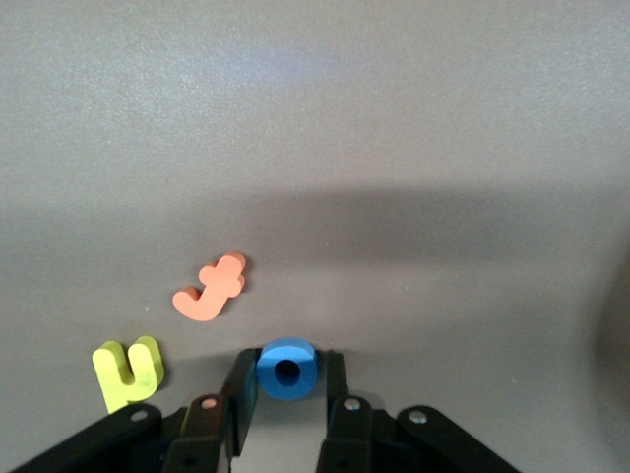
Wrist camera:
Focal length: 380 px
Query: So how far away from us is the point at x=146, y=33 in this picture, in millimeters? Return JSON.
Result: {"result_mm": 133}
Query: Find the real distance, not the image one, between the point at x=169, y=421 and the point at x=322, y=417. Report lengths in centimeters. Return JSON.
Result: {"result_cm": 6.9}
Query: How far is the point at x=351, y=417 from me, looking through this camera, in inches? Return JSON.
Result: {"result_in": 4.4}
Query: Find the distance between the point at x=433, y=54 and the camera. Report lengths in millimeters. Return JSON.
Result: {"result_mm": 136}
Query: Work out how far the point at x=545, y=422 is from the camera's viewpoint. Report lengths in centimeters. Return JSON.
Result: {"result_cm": 16.6}
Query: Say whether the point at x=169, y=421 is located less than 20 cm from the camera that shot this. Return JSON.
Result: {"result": true}
